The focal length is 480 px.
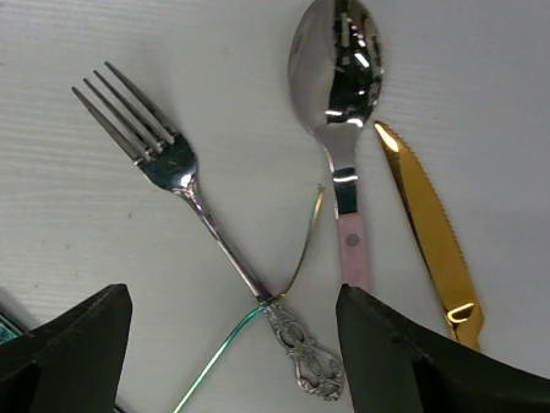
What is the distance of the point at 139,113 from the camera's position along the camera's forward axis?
222 millimetres

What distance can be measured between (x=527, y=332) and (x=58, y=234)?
0.813 feet

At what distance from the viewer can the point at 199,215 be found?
234mm

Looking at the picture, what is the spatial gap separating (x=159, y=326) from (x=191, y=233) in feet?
0.175

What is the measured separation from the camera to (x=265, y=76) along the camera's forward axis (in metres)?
0.224

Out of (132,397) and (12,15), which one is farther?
(132,397)

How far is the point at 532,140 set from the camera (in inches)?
9.45

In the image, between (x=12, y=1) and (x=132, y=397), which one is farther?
(x=132, y=397)

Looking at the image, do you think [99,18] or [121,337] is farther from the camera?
[99,18]

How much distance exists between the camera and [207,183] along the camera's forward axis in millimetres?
232

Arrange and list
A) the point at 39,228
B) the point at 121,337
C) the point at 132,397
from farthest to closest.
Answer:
the point at 132,397 > the point at 39,228 > the point at 121,337

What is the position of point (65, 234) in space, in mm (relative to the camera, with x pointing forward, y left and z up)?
(232, 104, -14)

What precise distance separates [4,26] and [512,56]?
0.758ft

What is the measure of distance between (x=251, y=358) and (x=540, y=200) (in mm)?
165

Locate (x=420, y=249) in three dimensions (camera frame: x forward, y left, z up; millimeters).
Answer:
(245, -72, -21)

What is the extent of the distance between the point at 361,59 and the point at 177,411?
20.0cm

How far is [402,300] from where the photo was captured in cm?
25.3

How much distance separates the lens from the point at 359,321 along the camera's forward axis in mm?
123

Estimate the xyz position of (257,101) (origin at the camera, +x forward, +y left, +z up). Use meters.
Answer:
(0.226, 0.008, 0.049)

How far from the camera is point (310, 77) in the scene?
0.205 m

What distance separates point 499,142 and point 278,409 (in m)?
0.177

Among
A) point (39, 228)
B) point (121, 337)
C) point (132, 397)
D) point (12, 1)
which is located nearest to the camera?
point (121, 337)

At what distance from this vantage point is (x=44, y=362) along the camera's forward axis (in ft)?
0.267
